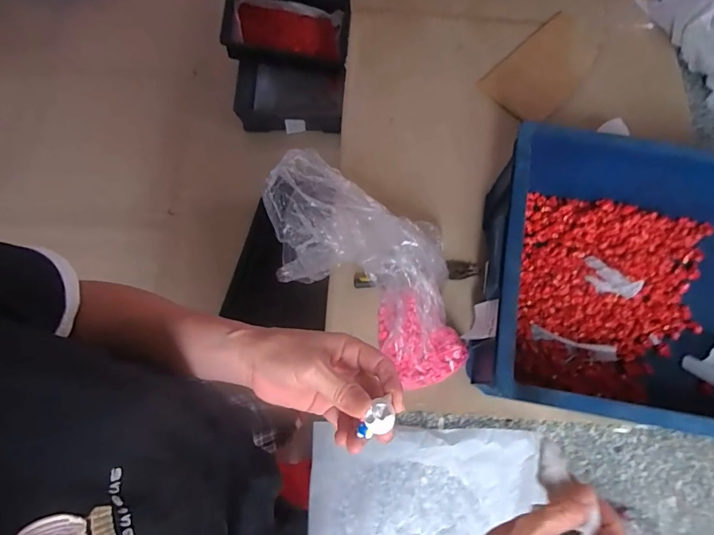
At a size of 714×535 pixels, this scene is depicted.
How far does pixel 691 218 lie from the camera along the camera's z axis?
0.651m

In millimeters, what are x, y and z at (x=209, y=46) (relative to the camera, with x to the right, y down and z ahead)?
(-618, -929, 1740)

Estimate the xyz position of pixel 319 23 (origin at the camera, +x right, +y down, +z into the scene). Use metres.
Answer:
(-0.147, -0.958, 1.617)

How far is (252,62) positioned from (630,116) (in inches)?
49.64

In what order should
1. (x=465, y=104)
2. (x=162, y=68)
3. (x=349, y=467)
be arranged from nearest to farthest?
(x=349, y=467), (x=465, y=104), (x=162, y=68)

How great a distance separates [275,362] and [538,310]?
1.487 ft

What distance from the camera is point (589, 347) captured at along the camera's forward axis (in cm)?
57.9

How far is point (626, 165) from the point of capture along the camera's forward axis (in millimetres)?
565

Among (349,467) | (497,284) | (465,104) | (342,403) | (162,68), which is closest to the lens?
(342,403)

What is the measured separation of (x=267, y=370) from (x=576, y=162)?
1.688 ft

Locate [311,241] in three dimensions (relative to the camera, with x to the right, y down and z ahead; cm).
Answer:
(-6.1, -3.6, 56.6)

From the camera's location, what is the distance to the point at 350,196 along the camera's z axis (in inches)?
22.26

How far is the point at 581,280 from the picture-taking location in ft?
2.032

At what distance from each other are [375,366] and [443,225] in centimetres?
53.4

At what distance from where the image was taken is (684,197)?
24.12 inches

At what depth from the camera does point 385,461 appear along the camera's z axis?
1.885 feet

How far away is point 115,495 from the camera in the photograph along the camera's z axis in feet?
0.752

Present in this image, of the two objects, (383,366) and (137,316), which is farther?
(137,316)

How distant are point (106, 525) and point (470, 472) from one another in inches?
18.92

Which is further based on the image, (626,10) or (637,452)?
(626,10)

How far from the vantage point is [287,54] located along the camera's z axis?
1.483m

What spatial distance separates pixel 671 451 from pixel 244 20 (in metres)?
1.801
